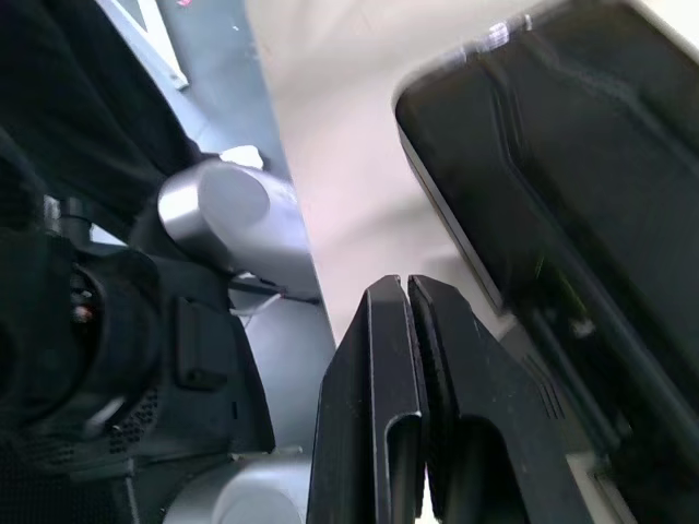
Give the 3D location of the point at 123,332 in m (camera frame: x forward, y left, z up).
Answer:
(0.213, 0.110, -0.036)

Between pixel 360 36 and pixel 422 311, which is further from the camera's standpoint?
pixel 360 36

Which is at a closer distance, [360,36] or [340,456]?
[340,456]

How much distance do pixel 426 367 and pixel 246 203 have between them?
0.32 meters

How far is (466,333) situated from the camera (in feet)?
0.23

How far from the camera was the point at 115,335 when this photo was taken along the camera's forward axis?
0.679ft

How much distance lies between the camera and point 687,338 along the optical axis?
0.299ft

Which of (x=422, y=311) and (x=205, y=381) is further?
(x=205, y=381)

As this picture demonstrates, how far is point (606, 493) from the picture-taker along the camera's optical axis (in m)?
0.10

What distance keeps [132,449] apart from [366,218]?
17.6 centimetres

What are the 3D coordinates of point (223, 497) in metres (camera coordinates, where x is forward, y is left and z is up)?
(0.244, 0.069, -0.136)

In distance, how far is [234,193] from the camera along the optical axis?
359 mm

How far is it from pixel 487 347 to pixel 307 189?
0.13m

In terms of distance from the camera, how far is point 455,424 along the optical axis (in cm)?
5.8

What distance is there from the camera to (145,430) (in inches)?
8.80

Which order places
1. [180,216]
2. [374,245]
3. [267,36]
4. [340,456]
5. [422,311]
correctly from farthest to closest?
[180,216], [267,36], [374,245], [422,311], [340,456]

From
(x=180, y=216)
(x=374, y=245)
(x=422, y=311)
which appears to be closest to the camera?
(x=422, y=311)

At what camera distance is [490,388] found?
0.06m

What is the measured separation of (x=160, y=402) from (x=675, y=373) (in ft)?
0.74

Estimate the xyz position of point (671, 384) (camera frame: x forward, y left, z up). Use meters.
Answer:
(0.090, -0.069, -0.026)

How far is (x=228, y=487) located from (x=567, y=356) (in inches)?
8.62

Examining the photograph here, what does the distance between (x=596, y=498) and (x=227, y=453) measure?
0.24m

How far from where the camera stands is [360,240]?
163mm
